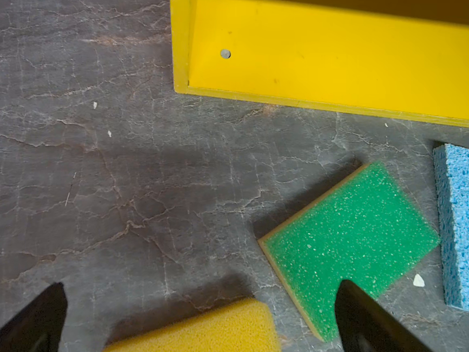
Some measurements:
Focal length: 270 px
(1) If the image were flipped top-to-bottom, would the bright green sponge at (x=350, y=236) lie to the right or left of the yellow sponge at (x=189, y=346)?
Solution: Right
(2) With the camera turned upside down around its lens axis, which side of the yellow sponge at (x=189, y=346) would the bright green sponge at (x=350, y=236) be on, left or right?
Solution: Left
